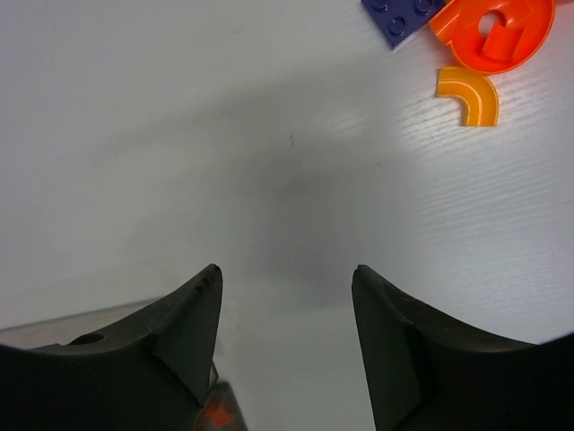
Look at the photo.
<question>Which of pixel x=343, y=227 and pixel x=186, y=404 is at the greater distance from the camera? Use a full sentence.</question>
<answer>For pixel x=343, y=227 versus pixel x=186, y=404, the deeper object is pixel x=343, y=227.</answer>
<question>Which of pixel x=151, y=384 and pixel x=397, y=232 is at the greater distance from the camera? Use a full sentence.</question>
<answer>For pixel x=151, y=384 versus pixel x=397, y=232, the deeper object is pixel x=397, y=232.</answer>
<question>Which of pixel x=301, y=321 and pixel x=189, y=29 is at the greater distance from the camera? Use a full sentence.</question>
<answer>For pixel x=301, y=321 versus pixel x=189, y=29, the deeper object is pixel x=301, y=321.</answer>
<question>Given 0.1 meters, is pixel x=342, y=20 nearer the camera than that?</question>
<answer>no</answer>
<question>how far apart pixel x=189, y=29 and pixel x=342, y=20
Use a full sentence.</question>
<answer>From pixel x=189, y=29 to pixel x=342, y=20 it is 0.096 meters.</answer>
